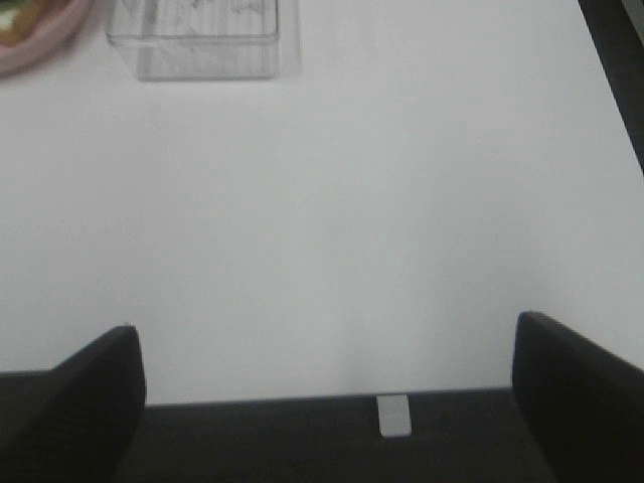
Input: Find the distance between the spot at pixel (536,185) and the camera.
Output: I'd say 39.0 cm.
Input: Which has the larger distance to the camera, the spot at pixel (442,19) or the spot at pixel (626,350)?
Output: The spot at pixel (442,19), by depth.
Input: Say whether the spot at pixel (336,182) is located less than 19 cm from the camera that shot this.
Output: No
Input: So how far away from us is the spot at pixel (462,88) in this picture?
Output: Looks like 42.8 cm.
